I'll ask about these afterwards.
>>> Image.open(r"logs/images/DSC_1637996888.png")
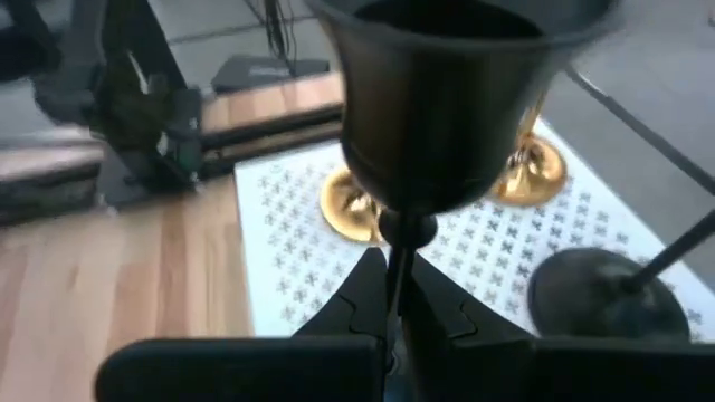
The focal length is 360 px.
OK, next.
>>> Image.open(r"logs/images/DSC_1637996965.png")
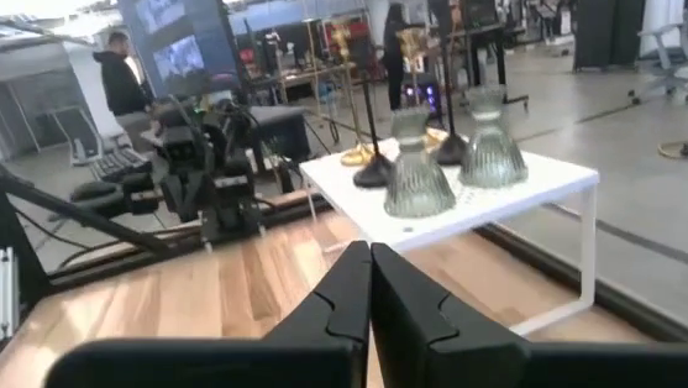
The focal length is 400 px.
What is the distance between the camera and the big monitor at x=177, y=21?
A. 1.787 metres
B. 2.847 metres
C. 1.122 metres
C. 1.122 metres
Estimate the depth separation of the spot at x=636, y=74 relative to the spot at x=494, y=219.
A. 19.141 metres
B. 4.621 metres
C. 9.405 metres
B. 4.621 metres
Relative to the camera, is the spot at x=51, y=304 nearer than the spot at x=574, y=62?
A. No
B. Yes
B. Yes
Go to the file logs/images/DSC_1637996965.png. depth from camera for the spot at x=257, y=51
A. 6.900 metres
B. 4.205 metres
B. 4.205 metres
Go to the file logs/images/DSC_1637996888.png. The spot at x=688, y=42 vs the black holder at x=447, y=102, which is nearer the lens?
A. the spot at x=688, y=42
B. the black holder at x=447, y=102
B. the black holder at x=447, y=102
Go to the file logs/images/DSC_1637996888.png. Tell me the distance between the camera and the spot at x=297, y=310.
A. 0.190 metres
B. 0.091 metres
A. 0.190 metres
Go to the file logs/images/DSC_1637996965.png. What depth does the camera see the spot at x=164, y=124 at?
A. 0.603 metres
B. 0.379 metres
A. 0.603 metres
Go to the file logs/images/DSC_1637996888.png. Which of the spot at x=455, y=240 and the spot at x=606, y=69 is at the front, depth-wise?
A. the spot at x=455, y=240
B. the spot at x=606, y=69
A. the spot at x=455, y=240
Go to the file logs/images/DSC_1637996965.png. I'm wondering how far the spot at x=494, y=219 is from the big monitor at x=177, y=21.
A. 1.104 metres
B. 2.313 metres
A. 1.104 metres
